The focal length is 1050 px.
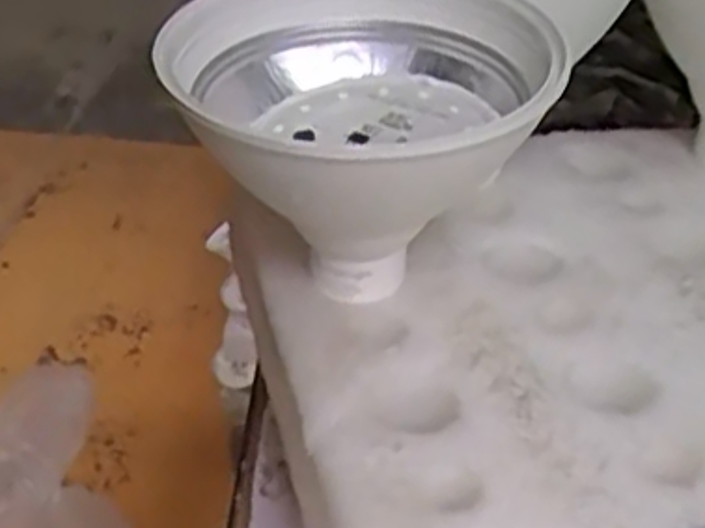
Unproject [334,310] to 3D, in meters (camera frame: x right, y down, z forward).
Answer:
(-0.006, 0.015, 0.331)

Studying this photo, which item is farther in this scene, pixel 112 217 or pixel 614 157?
pixel 112 217

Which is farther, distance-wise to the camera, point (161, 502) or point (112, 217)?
point (112, 217)

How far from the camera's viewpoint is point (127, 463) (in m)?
1.396

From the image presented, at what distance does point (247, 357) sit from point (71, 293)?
0.558 metres

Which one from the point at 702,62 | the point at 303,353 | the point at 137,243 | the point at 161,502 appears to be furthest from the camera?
the point at 137,243

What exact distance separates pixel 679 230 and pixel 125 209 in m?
1.616

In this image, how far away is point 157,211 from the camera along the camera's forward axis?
1.877 meters

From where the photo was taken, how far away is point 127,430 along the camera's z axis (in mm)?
1424

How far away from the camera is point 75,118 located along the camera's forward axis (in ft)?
7.526

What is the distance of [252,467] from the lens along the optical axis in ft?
1.216

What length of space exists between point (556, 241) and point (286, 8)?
0.411 ft

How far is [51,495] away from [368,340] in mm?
785

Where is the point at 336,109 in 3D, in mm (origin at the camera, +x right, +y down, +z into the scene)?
(-5, -50, 336)

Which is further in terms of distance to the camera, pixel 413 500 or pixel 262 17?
pixel 262 17

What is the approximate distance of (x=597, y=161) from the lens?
0.427m

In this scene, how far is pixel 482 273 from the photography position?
354mm

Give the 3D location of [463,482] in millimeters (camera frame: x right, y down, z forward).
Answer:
(28, 56, 270)

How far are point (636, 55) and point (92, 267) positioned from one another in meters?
1.415

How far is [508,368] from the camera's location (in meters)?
0.306

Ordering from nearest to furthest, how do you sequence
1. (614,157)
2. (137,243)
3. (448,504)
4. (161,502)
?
(448,504) → (614,157) → (161,502) → (137,243)

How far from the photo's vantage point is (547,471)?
10.78 inches

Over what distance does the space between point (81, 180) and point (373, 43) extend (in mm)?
1734
